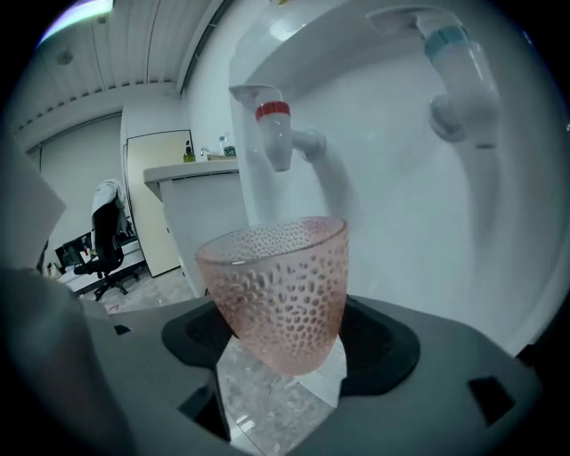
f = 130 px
How far away from the viewer does the spot at pixel 248,140 sit? (Unit: centimetres) -> 13.0
How far is the spot at pixel 248,140 located from the spot at pixel 233,174? (Unit: centimetres) -> 52.5
What's the depth to the spot at pixel 233,174? (Unit: centimetres) -> 58.9
Could you estimate how far the spot at pixel 183,196 is from the camera? (Unit: centimetres) -> 44.4
the spot at pixel 168,210 or the spot at pixel 259,170 nearer to camera -> spot at pixel 259,170
In this picture, how far from the camera is the spot at pixel 202,215? (Unit: centimetres) -> 51.0
Taking 50 cm as the threshold, is the spot at pixel 206,118 beyond it from the camera? Answer yes or no. -> Yes.
Let me check the distance from the spot at pixel 168,210 to the spot at pixel 206,118. (Unit: centimetres) -> 119.2
